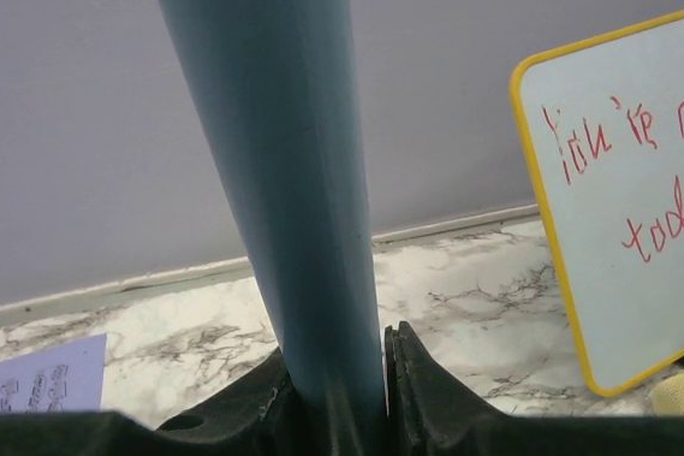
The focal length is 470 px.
Looking at the gripper, is the whiteboard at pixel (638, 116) off to its left or its right?
right
Give the along-axis distance from the fingertip plane to the whiteboard. (Unit: mm)
about 255 mm
